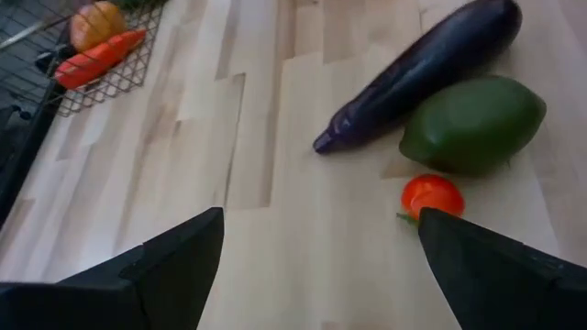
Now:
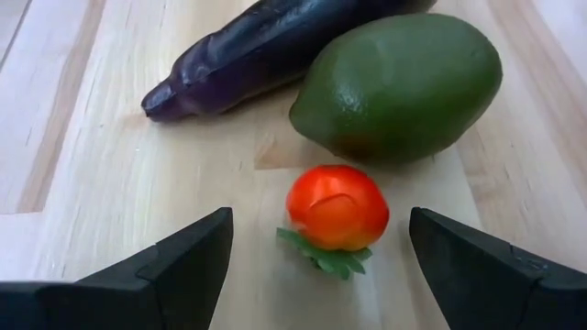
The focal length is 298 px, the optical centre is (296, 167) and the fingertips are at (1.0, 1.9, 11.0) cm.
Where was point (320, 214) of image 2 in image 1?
[419, 204]
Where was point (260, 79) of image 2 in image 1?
[380, 124]
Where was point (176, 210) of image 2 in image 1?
[337, 203]
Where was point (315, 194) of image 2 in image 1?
[416, 193]
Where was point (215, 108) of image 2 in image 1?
[355, 144]
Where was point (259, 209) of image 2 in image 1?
[384, 202]
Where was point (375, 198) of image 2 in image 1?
[454, 194]
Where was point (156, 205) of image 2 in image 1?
[326, 201]
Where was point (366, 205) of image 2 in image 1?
[447, 198]
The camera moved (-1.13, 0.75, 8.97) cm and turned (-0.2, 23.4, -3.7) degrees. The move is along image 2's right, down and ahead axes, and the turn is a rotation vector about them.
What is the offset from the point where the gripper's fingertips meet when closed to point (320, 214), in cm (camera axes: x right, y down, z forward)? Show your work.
Match in image 1: (419, 204)
Lens distortion: small
Corrected for the turn = (419, 204) rotated by (0.2, -23.4, 3.7) degrees = (289, 204)
Parallax in x = 289 − 320 = -31 px
Pixels from centre = 289 − 296 = -7 px
Depth = (focal length × move right − pixels from centre × move ahead) / parallax = (298 × (-1.13) − (-7) × 8.97) / (-31) = (-336.74 − (-62.79)) / (-31) = -273.95 / (-31) = 8.8 cm
Right of the camera = (x − centre x) × depth / focal length = (320 − 296) × 8.8 / 298 = 0.7 cm
Down from the camera = (y − centre y) × depth / focal length = (214 − 167) × 8.8 / 298 = 1.4 cm
Offset = (right, down, depth) − fingertips = (0.7, 1.4, 8.8) − (1.0, 1.9, 11.0) = (-0.3, -0.5, -2.2) cm
Between the fingers? maybe
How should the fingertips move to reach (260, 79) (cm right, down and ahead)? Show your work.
Match in image 1: (380, 124)
Lens distortion: small
Corrected for the turn = (380, 124) rotated by (0.2, -23.4, 3.7) degrees = (259, 126)
Parallax in y = 126 − 79 = 47 px
Pixels from centre = 126 − 167 = -41 px
Depth = (focal length × move down − pixels from centre × move ahead) / parallax = (298 × 0.75 − (-41) × 8.97) / 47 = (223.5 − (-367.77)) / 47 = 591.27 / 47 = 12.6 cm
Right of the camera = (x − centre x) × depth / focal length = (260 − 296) × 12.6 / 298 = -1.5 cm
Down from the camera = (y − centre y) × depth / focal length = (79 − 167) × 12.6 / 298 = -3.7 cm
Offset = (right, down, depth) − fingertips = (-1.5, -3.7, 12.6) − (1.0, 1.9, 11.0) = (-2.5, -5.6, 1.6) cm
Between the fingers? no
